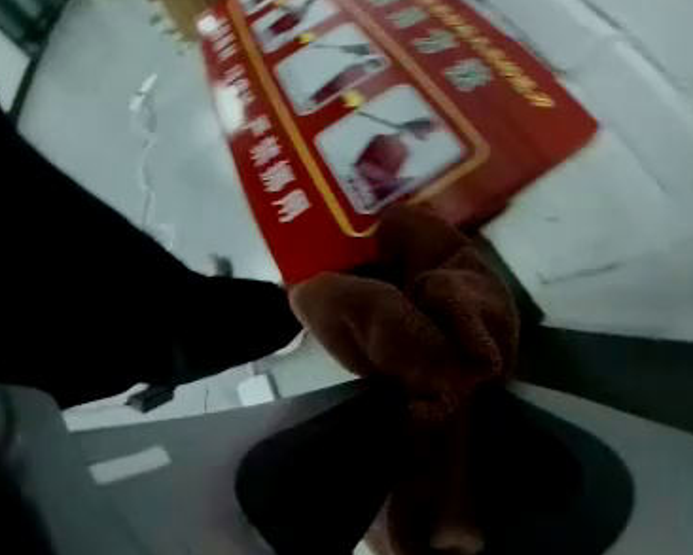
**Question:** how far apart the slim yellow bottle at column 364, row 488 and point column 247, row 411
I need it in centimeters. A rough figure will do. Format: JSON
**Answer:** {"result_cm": null}

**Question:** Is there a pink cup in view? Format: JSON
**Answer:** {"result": false}

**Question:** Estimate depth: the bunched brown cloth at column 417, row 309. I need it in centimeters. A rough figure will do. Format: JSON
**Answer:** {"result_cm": 10}

